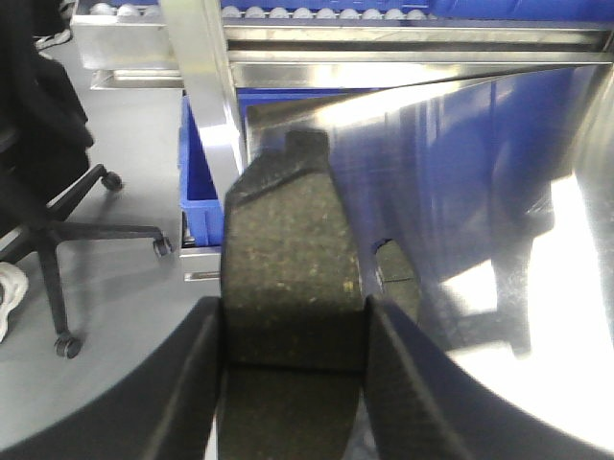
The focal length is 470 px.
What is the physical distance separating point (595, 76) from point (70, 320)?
1.339 metres

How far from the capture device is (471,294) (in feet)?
1.527

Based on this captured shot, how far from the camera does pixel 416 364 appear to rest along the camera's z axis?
0.269ft

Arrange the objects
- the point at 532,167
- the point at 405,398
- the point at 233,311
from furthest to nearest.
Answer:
the point at 532,167
the point at 233,311
the point at 405,398

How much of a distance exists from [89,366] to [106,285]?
0.775ft

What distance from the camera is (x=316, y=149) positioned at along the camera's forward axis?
126mm

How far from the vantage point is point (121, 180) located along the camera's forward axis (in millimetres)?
1622

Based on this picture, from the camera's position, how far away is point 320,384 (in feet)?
0.371

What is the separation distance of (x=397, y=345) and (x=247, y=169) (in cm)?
6.2

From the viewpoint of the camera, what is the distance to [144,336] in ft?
4.254

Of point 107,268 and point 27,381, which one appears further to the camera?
point 107,268

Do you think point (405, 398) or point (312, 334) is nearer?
point (405, 398)

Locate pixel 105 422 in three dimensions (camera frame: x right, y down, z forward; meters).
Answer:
(-0.026, 0.029, 0.065)

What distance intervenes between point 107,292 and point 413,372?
1.432 m

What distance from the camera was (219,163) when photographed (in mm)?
731

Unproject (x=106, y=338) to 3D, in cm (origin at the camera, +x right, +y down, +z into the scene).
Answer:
(-51.9, 35.4, 129.8)

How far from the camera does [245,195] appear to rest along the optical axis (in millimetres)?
114

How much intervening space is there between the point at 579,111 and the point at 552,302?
30.1cm

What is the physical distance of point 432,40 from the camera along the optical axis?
67.7cm

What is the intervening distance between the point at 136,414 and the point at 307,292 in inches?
1.91

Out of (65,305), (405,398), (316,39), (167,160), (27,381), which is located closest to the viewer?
(405,398)

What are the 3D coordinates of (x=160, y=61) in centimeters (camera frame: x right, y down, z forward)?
(-18.2, -19.6, 63.4)

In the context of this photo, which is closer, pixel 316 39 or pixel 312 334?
pixel 312 334
